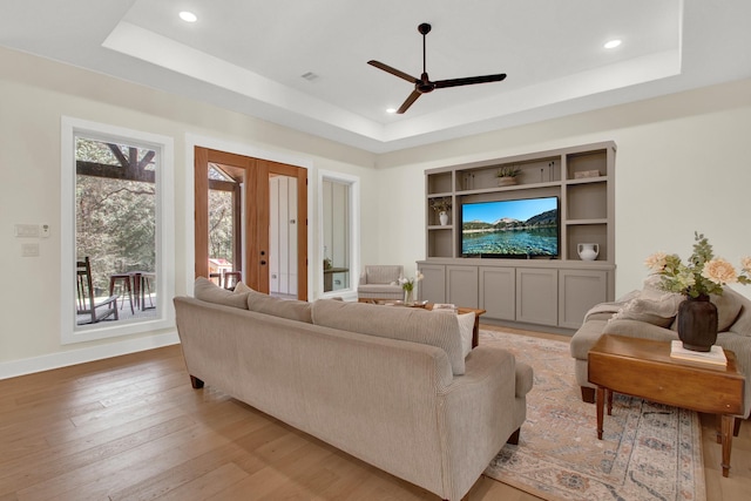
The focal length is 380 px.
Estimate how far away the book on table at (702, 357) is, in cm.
202.7
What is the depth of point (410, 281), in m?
4.22
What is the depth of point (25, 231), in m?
3.46
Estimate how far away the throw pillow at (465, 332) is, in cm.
184.5
